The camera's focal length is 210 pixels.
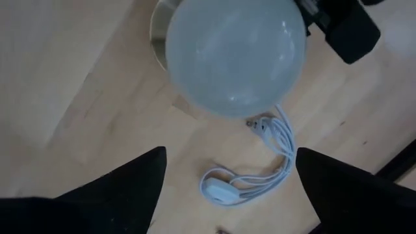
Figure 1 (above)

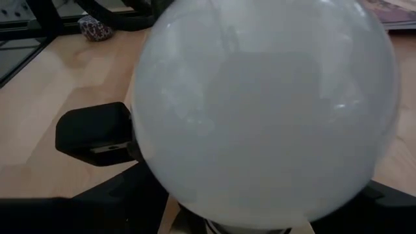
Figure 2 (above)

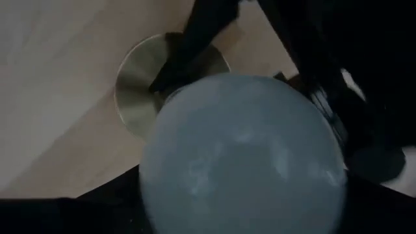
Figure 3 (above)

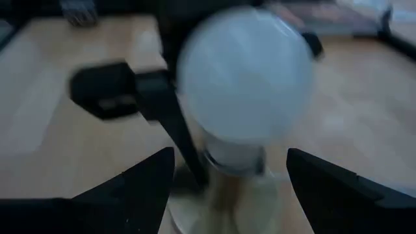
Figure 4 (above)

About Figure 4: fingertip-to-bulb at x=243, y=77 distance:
0.04 m.
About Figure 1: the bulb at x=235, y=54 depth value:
0.09 m.
